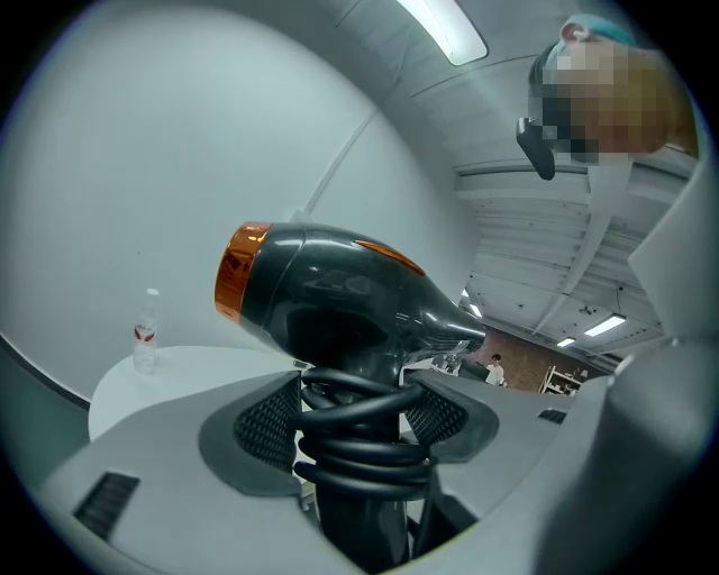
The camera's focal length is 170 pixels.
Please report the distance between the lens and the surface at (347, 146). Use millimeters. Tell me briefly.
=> Around 658 millimeters.
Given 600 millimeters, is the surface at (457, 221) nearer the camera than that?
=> No.
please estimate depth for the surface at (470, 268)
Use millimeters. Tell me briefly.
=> Around 1937 millimeters.
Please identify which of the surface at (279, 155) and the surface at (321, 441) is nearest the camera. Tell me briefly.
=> Going with the surface at (321, 441).
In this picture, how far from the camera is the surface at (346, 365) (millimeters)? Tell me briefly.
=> It's about 102 millimeters away.
